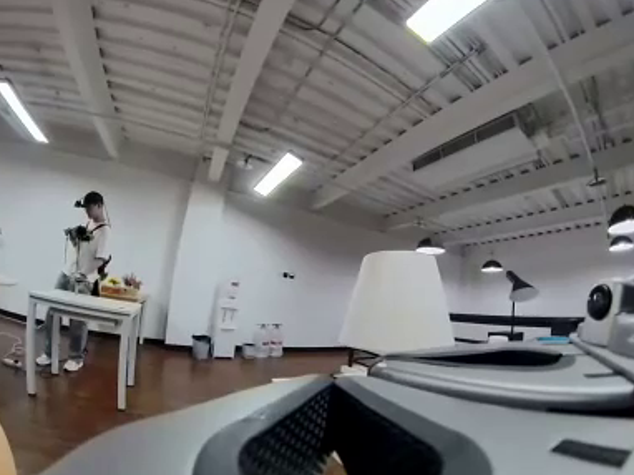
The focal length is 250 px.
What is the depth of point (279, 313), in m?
3.97
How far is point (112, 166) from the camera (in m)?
2.84
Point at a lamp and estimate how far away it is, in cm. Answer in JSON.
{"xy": [397, 309], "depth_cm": 37.5}
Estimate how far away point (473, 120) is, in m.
1.88
